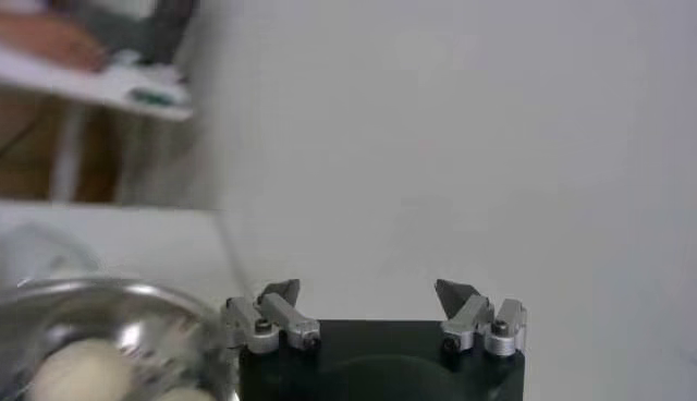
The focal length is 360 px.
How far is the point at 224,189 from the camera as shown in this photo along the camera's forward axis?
2.814 feet

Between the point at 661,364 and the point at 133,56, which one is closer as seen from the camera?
the point at 661,364

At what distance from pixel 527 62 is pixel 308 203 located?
0.388m

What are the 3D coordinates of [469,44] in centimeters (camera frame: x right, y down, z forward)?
(13.0, -17.5, 39.2)

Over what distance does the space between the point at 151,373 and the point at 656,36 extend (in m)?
0.547

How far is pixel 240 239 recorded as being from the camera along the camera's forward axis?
781 mm

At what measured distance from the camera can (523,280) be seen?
320 millimetres

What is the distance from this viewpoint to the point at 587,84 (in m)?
0.301

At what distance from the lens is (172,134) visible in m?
1.134

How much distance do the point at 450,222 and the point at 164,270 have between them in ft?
1.774

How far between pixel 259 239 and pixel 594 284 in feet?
1.915

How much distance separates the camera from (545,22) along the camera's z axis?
1.097 ft

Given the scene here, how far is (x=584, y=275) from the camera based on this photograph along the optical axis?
0.933 ft

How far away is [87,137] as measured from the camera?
1262 millimetres

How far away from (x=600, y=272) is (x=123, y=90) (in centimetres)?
81.6

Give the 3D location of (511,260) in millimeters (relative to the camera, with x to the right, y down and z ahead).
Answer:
(148, 55, 330)

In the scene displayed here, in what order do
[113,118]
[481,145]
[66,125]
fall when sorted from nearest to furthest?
[481,145]
[66,125]
[113,118]

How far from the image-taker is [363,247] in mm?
501

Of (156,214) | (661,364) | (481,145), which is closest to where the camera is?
(661,364)

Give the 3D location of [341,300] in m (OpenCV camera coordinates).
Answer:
(-0.016, 0.144, 0.526)

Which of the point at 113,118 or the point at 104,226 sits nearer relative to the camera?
the point at 104,226

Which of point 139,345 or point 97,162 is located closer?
point 139,345

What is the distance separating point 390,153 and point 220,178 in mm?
553
